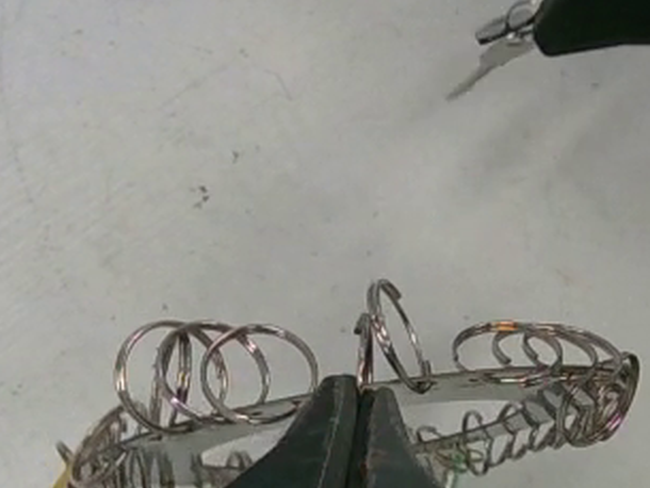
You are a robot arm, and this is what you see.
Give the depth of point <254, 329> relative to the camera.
Close to 37.7 cm.

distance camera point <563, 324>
Roughly 39.0 cm.

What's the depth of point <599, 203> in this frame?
The camera is 41.5 cm from point <599, 203>.

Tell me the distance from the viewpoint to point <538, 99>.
Approximately 43.5 cm.

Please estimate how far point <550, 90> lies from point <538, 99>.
approx 0.9 cm

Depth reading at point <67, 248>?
Point <67, 248> sits about 39.0 cm away.

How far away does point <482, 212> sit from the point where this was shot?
The depth is 40.9 cm.

